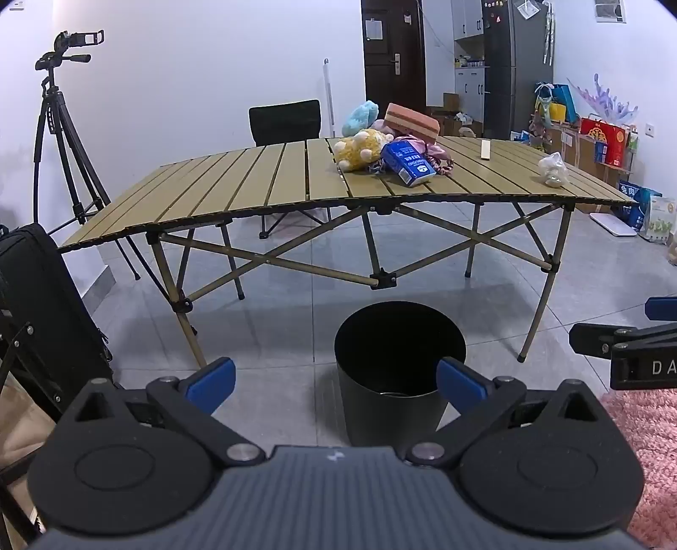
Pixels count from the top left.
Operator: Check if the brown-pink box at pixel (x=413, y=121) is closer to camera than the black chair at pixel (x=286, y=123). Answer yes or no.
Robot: yes
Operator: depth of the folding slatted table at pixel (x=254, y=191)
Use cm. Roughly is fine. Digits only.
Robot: 48
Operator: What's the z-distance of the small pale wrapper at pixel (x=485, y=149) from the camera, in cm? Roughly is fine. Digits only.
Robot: 59
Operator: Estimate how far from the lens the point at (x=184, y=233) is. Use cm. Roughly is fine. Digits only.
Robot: 158
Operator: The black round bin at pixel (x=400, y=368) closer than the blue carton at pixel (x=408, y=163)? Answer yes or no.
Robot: no
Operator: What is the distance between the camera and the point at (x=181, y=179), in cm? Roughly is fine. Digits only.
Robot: 63
